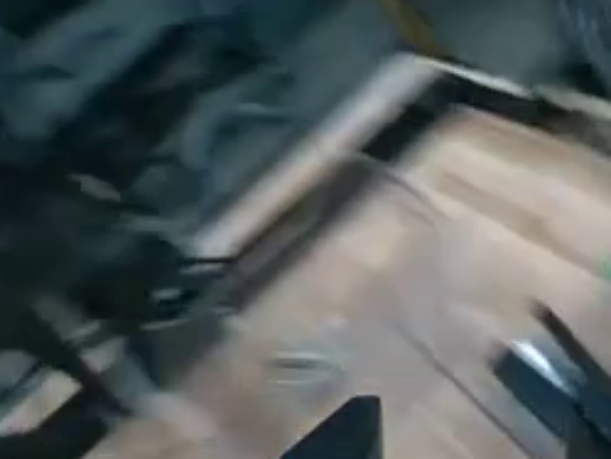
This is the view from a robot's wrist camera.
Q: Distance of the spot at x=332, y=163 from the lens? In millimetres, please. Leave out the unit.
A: 877
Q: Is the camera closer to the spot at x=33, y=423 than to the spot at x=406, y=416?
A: No.
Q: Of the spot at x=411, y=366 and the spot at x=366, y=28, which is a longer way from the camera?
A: spot at x=366, y=28
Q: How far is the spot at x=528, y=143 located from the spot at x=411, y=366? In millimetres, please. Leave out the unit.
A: 239
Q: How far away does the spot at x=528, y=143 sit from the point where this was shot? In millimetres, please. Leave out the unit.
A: 680
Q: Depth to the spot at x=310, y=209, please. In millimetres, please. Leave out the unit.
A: 832
